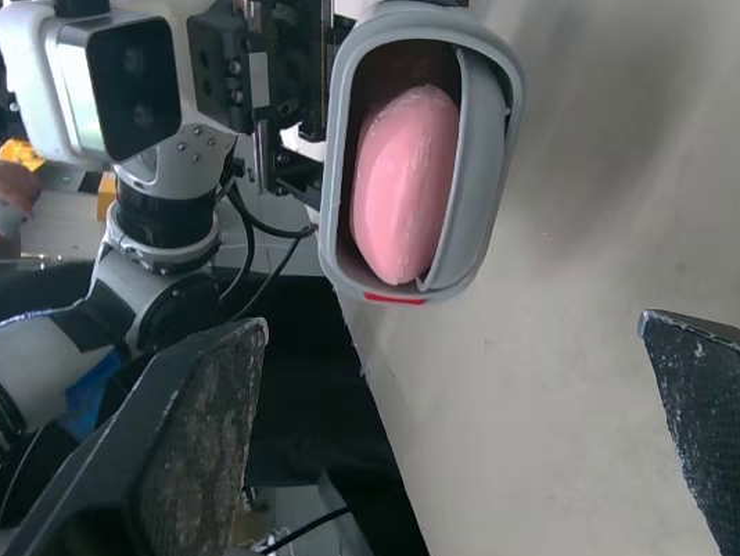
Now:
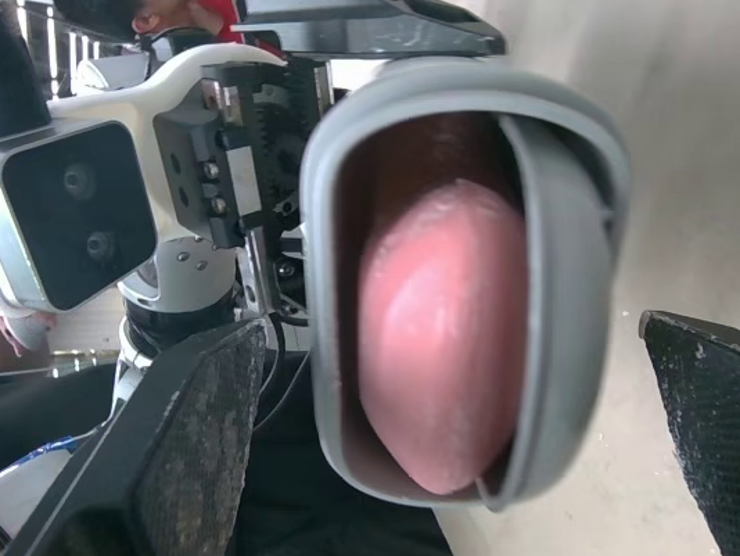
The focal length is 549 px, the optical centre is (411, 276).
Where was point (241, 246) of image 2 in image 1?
[249, 133]
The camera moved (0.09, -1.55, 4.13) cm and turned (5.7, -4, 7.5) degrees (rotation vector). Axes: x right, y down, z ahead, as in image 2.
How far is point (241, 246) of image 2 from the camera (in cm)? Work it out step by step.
Match in image 1: (249, 133)
Lens distortion: small
With the camera's turn undone = (249, 133) rotated by (-5.7, 4, -7.5) degrees = (279, 211)
Disparity in x = 279 − 241 = 38 px
Pixels from centre = 279 − 411 = -132 px
Depth = (focal length × move right − pixels from centre × move ahead) ÷ disparity = (549 × 0.09 − (-132) × 4.13) ÷ 38 = (49.41 − (-545.16)) ÷ 38 = 594.57 ÷ 38 = 15.6 cm
